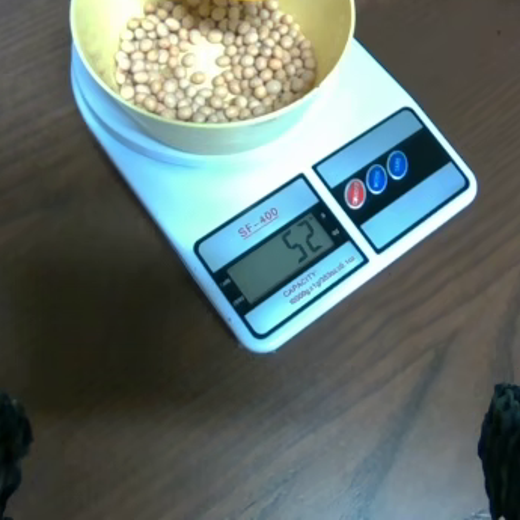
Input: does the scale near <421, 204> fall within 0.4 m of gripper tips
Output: Yes.
